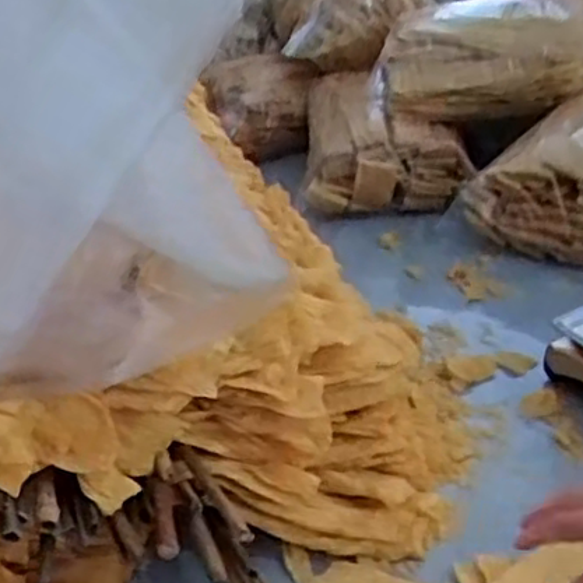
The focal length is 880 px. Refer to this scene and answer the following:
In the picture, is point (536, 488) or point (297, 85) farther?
point (297, 85)

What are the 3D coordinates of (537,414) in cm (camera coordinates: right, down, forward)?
(34.6, 17.3, 122.8)

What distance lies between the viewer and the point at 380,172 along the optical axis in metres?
1.70

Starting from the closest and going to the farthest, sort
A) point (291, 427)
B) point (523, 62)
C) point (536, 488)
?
point (291, 427) → point (536, 488) → point (523, 62)

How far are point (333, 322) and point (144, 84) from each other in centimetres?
39.8

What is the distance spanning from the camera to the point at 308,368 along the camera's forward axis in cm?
105.3

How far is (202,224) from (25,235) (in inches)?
6.25

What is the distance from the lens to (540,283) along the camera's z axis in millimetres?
1454

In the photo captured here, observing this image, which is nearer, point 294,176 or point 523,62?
point 523,62

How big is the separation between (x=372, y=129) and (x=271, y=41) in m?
0.71

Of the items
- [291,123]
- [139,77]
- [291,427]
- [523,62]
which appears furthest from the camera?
[291,123]

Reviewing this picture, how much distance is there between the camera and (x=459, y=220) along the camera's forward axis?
1.51 meters

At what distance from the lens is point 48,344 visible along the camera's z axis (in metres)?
0.70

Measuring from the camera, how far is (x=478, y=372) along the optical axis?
1.33 metres

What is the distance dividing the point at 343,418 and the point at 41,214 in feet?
1.75

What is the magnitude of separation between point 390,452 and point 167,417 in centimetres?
29.6

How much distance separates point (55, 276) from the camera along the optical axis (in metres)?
0.68

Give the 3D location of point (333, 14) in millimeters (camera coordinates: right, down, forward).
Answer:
(86, -566, 1810)

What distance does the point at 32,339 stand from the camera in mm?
664

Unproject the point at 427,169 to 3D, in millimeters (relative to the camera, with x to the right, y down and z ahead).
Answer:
(257, -230, 1667)

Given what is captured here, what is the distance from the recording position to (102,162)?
0.71 metres

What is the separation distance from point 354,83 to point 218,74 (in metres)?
0.31
